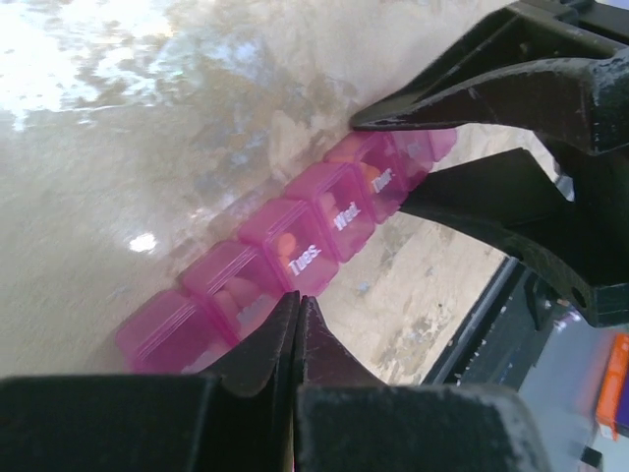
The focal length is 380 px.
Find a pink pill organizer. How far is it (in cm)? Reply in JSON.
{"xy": [232, 280], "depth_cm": 13.5}
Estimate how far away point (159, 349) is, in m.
0.12
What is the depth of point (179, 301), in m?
0.13
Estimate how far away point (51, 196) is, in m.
0.11
